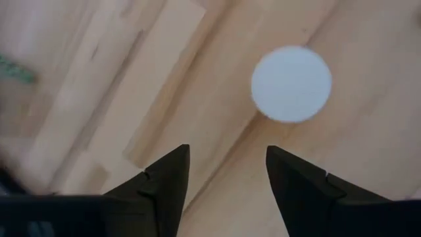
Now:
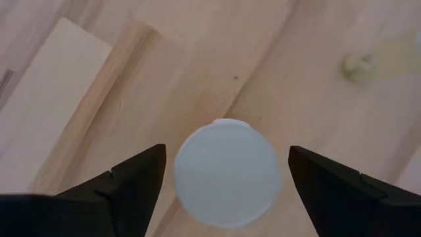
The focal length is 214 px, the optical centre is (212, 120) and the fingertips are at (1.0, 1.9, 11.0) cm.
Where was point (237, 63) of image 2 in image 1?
[306, 17]
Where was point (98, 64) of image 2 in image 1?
[196, 23]
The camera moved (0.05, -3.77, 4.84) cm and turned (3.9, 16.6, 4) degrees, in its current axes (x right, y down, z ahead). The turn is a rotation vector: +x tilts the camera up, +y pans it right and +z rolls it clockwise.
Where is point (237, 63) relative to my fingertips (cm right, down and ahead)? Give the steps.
Same point in image 1: (306, 17)
Lens distortion: small
With the camera's turn undone = (306, 17) rotated by (-3.9, -16.6, -4) degrees = (231, 37)
Shift in y = 37 − 63 = -26 px
Pixels from centre = 37 − 120 = -83 px
Depth = (focal length × move down − pixels from centre × move ahead) ÷ shift = (214 × (-3.77) − (-83) × 4.84) ÷ (-26) = (-806.78 − (-401.72)) ÷ (-26) = -405.06 ÷ (-26) = 15.6 cm
Right of the camera = (x − centre x) × depth ÷ focal length = (237 − 212) × 15.6 ÷ 214 = 1.8 cm
Down from the camera = (y − centre y) × depth ÷ focal length = (63 − 120) × 15.6 ÷ 214 = -4.2 cm
From the fingertips = (right, down, depth) − fingertips = (1.8, -4.2, 15.6) − (1.0, 1.9, 11.0) = (0.8, -6.1, 4.6) cm
If I closed now, would that point be between the fingertips? no
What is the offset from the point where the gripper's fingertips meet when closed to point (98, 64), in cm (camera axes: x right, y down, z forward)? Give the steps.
Same point in image 1: (196, 23)
Lens distortion: small
With the camera's turn undone = (196, 23) rotated by (-3.9, -16.6, -4) degrees = (125, 38)
Shift in x = 125 − 98 = 27 px
Pixels from centre = 125 − 212 = -87 px
Depth = (focal length × move right − pixels from centre × move ahead) ÷ shift = (214 × 0.05 − (-87) × 4.84) ÷ 27 = (10.7 − (-421.08)) ÷ 27 = 431.78 ÷ 27 = 16.0 cm
Right of the camera = (x − centre x) × depth ÷ focal length = (98 − 212) × 16.0 ÷ 214 = -8.5 cm
Down from the camera = (y − centre y) × depth ÷ focal length = (64 − 120) × 16.0 ÷ 214 = -4.2 cm
From the fingertips = (right, down, depth) − fingertips = (-8.5, -4.2, 16.0) − (1.0, 1.9, 11.0) = (-9.5, -6.1, 5.0) cm
If I closed now, would that point be between the fingertips? no
